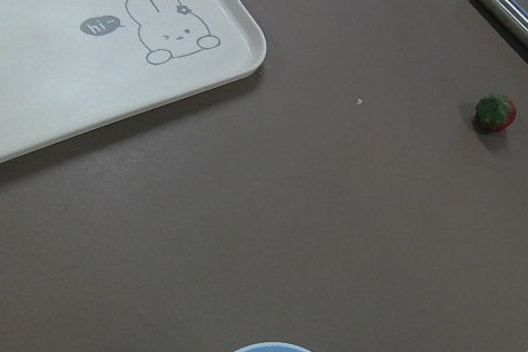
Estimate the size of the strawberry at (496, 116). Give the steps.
Actual span: about 2.9 cm
Edge pixels: (496, 95), (496, 130)
Apparent span = 130 - 95 = 35 px
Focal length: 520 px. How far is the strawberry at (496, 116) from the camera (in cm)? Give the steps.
Depth = focal length * actual span / apparent span = 520 * 2.9 / 35 = 43.1 cm
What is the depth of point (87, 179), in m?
0.308
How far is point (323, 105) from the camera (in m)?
0.398
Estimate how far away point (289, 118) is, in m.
0.380
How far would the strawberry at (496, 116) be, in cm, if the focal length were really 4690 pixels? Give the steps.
Depth = focal length * actual span / apparent span = 4690 * 2.9 / 35 = 388.6 cm
